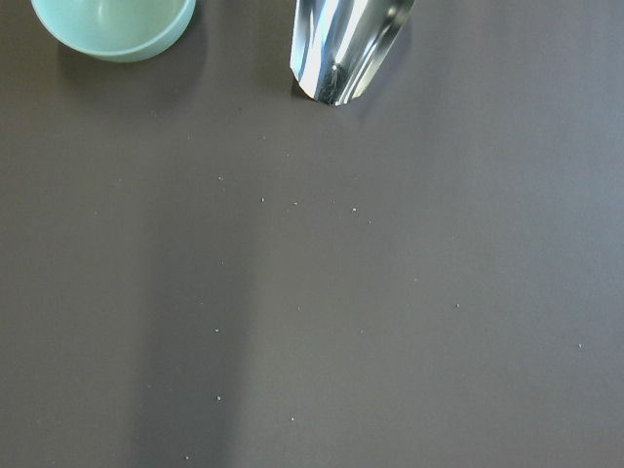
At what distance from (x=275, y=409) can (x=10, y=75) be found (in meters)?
0.39

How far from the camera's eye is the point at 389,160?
0.40 meters

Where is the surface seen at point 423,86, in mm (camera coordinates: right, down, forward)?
(99, -131, 403)

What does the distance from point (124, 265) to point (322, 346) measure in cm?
19.0

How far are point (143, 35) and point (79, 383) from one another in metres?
0.32

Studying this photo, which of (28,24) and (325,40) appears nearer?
(325,40)

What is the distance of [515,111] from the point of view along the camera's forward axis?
0.40 meters

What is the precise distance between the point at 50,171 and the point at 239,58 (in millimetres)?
199

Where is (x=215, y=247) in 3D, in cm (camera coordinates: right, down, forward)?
(-8.7, 1.3, 40.2)

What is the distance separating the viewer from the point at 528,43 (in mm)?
403

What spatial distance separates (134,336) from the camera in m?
0.40

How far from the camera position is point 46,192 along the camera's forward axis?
40.6 cm

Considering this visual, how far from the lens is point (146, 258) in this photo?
403 mm

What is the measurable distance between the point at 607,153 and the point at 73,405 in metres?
0.52

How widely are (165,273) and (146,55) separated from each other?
0.19 meters

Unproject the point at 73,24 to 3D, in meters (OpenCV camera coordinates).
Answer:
(-0.204, -0.177, 0.382)

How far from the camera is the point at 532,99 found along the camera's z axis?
401 mm

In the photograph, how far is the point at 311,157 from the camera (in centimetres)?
40.4

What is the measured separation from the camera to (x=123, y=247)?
403 millimetres
